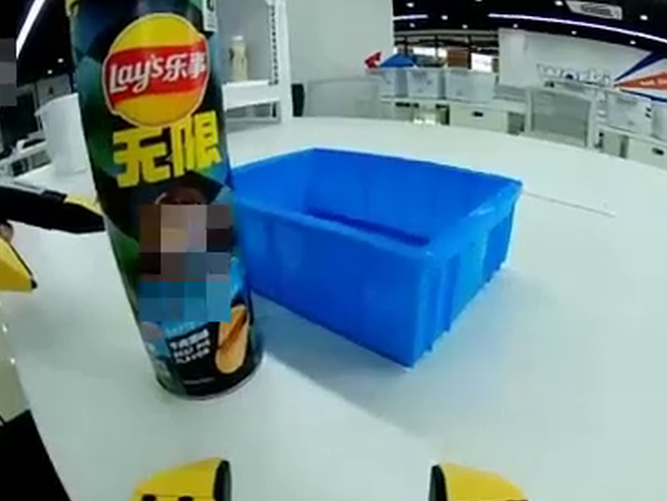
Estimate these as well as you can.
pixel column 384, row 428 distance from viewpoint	16.9 cm
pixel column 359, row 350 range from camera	22.3 cm
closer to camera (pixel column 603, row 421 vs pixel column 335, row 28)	pixel column 603, row 421
